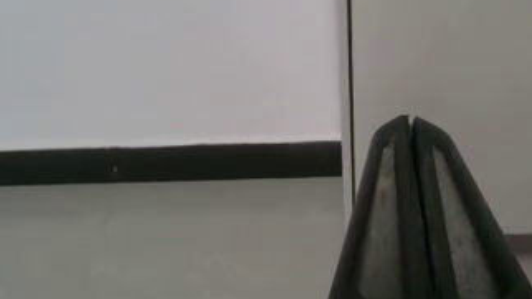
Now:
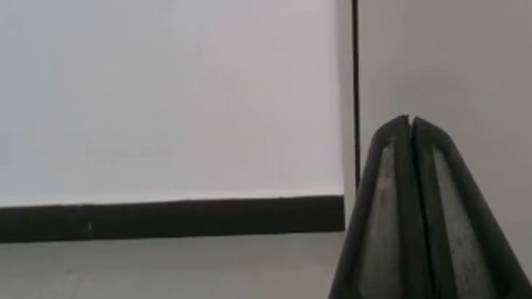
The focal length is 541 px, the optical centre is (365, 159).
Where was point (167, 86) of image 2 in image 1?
[189, 36]
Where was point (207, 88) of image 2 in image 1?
[224, 38]
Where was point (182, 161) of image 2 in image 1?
[200, 106]
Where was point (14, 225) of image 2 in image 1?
[49, 166]
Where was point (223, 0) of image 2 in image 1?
out of view
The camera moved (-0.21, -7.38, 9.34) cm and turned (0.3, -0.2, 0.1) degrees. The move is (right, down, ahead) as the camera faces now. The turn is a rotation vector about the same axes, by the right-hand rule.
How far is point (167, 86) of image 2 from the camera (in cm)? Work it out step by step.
In image 1: (189, 36)
Lens distortion: small
Corrected for the turn = (189, 36) rotated by (-0.3, 0.2, -0.1) degrees = (191, 39)
Shift in y = 39 - 86 = -47 px
Pixels from centre = 39 - 159 = -120 px
Depth = (focal length · move down - pixels from centre · move ahead) / shift = (541 · (-7.38) - (-120) · 9.34) / (-47) = (-3992.58 - (-1120.8)) / (-47) = -2871.78 / (-47) = 61.1 cm
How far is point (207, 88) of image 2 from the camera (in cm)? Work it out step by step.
In image 1: (224, 38)
Lens distortion: small
Corrected for the turn = (224, 38) rotated by (-0.3, 0.2, -0.1) degrees = (226, 41)
Shift in y = 41 - 88 = -47 px
Pixels from centre = 41 - 159 = -118 px
Depth = (focal length · move down - pixels from centre · move ahead) / shift = (541 · (-7.38) - (-118) · 9.34) / (-47) = (-3992.58 - (-1102.12)) / (-47) = -2890.46 / (-47) = 61.5 cm
